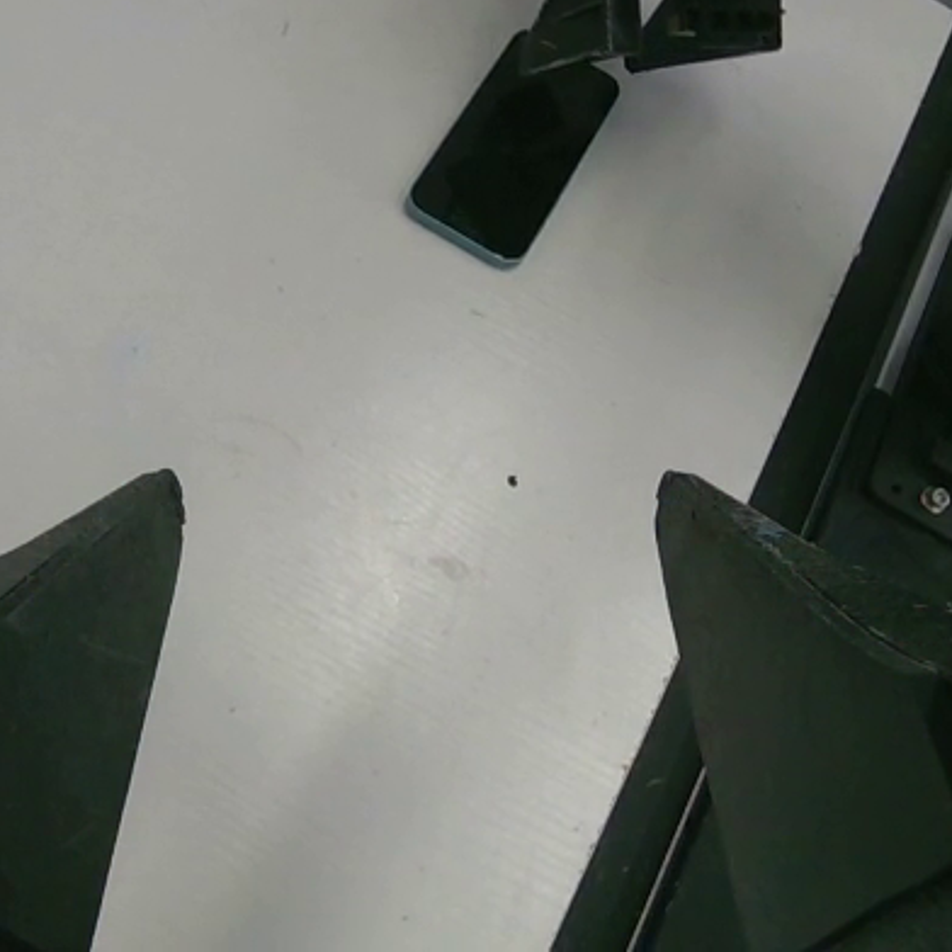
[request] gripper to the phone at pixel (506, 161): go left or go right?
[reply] right
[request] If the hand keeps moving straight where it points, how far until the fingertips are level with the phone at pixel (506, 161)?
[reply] roughly 342 millimeters
